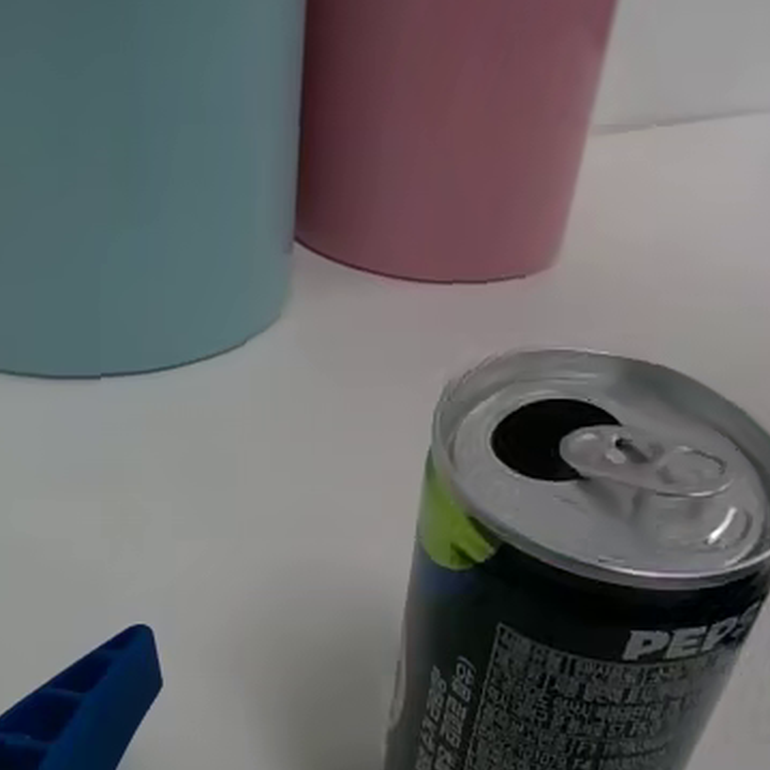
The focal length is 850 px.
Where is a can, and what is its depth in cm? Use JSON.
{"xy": [578, 661], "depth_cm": 10.9}
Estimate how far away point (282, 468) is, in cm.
26.7
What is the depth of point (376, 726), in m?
0.193
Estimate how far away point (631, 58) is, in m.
0.620
